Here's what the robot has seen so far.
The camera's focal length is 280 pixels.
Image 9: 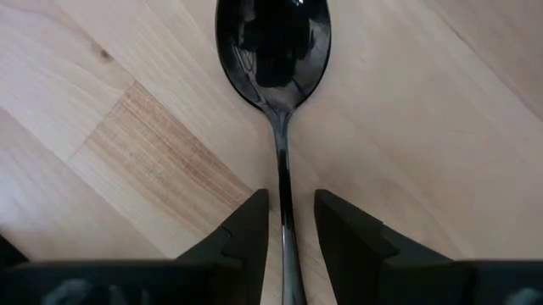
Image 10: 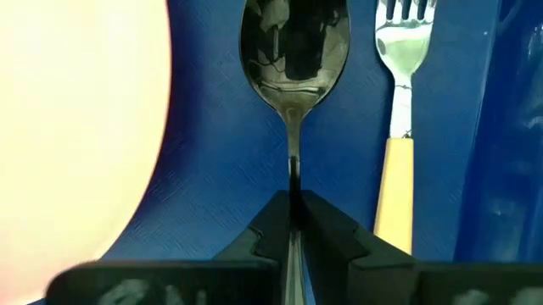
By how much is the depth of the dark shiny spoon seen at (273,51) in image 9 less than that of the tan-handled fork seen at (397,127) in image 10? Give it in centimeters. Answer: 3.2 cm.
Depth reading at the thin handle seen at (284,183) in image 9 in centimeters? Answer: 10.4 cm.
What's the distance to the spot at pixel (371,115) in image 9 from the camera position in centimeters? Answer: 10.3 cm.
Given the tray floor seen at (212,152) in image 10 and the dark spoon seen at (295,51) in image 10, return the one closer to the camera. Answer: The dark spoon.
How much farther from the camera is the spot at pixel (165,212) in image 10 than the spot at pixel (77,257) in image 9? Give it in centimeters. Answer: 3.1 cm.
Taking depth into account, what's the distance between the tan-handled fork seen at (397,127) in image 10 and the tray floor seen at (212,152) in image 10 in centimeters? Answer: 9.0 cm.
